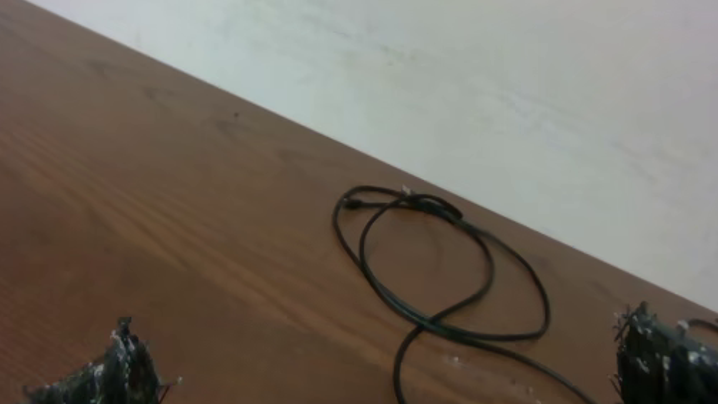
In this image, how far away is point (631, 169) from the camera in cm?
53.5

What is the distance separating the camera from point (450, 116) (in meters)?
0.587

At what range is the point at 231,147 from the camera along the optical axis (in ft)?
1.760

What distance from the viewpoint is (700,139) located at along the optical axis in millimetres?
499

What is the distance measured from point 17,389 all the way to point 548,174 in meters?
0.544

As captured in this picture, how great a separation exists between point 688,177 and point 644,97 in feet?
0.355

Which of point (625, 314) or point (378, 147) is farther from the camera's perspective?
point (378, 147)

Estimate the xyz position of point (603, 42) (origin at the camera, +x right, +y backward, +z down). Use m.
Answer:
(0.269, -0.500, -0.176)

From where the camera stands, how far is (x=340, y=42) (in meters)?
0.603

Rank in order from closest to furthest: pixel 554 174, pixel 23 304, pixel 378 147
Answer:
pixel 23 304 → pixel 554 174 → pixel 378 147

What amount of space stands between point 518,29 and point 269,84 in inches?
13.40

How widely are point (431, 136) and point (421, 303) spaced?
0.273 meters

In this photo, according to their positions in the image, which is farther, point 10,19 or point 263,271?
point 10,19

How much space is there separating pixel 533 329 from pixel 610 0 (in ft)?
1.166

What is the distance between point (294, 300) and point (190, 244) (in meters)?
0.097

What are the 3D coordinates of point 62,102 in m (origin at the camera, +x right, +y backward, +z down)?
(-0.319, -0.506, -0.107)

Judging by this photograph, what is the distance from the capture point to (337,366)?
1.029 ft

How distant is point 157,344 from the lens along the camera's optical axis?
11.33 inches

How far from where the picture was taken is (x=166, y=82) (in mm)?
640

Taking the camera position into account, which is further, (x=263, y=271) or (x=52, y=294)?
(x=263, y=271)

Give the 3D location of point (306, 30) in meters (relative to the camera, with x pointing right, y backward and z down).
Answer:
(-0.069, -0.614, -0.225)

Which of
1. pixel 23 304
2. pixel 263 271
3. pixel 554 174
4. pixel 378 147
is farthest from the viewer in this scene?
pixel 378 147

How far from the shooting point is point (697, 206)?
524 millimetres
